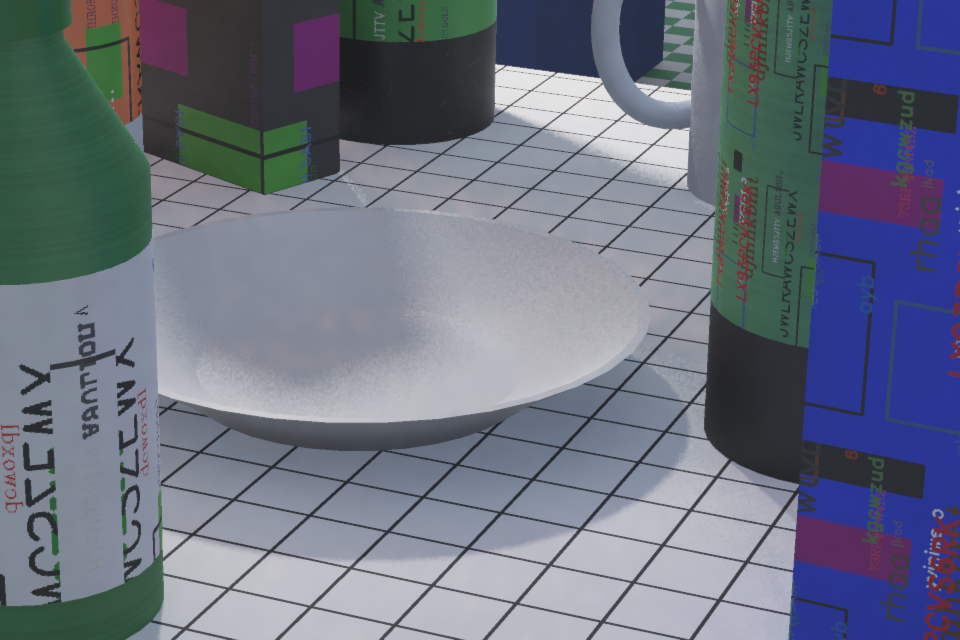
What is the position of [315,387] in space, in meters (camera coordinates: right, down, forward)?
(-0.048, 0.020, 0.745)

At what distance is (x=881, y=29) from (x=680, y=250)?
0.334 metres

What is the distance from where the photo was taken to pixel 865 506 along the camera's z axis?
0.575 metres

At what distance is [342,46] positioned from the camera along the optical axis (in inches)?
37.81

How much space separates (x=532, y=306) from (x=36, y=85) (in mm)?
253

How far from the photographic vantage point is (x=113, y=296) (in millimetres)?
581

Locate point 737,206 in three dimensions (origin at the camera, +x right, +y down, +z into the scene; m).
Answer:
(0.069, -0.030, 0.689)

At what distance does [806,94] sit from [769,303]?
60mm

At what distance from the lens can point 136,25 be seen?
85.3 cm

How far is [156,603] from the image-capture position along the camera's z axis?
2.049ft

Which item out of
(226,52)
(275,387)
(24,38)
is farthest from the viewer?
(226,52)

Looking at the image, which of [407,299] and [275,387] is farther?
[407,299]

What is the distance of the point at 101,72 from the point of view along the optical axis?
0.840 m

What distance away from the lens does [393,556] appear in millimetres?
656

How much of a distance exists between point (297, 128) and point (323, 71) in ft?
0.073

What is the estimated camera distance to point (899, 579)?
577 mm

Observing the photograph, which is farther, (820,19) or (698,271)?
(698,271)
